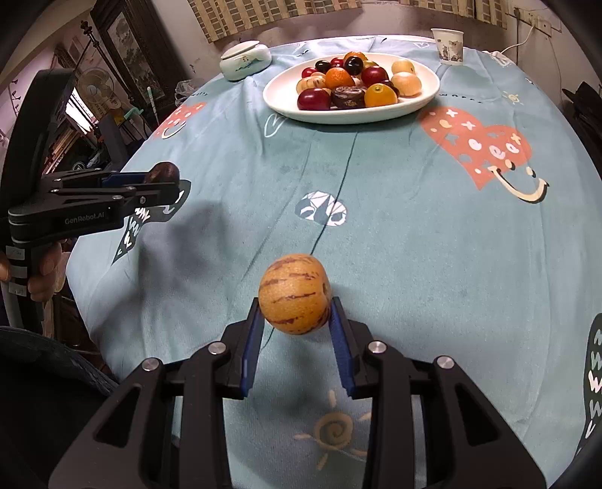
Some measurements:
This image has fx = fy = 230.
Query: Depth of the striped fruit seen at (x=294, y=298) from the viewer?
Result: ~9.6 centimeters
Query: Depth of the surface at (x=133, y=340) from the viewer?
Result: ~17.4 centimeters
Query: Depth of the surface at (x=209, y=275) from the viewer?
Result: ~18.9 centimeters
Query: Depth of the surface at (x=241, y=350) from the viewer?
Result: ~7.6 centimeters
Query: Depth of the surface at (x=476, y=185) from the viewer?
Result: ~15.8 centimeters
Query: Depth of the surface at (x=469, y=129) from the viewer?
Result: ~18.5 centimeters
